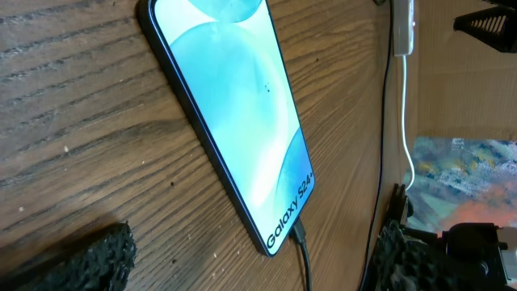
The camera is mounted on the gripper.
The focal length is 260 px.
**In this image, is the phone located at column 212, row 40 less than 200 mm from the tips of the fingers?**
Yes

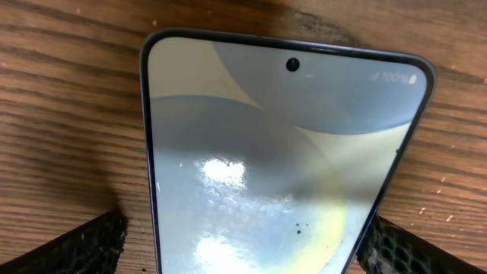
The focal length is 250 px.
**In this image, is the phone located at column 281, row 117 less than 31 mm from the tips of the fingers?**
No

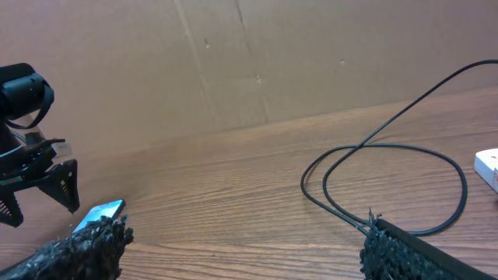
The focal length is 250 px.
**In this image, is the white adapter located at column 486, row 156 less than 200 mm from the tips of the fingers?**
No

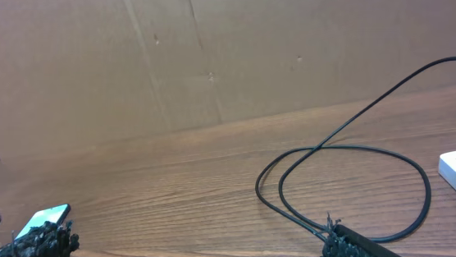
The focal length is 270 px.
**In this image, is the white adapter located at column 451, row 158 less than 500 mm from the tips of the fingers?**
Yes

